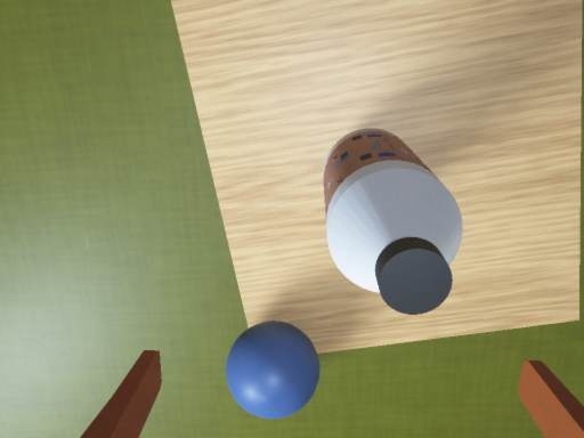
[request] How far is pixel (x=380, y=428) from me, looking through this camera (cm)? Round it. Just the number.
[reply] 45
[request] I want the one farther from the camera, the ball at (x=273, y=370) or the bottle at (x=390, y=220).
[reply] ball
[request] What's the z-distance of pixel (x=310, y=45) from the camera (cm)? Round it. Just the number.
[reply] 35
[request] From where this photo was taken, how far away is pixel (x=455, y=7) (cm)? Round it. Just the number.
[reply] 33
[request] Find the distance between the bottle at (x=390, y=220) and the ball at (x=273, y=370). In cm, please. Round it. Just the number.
[reply] 18
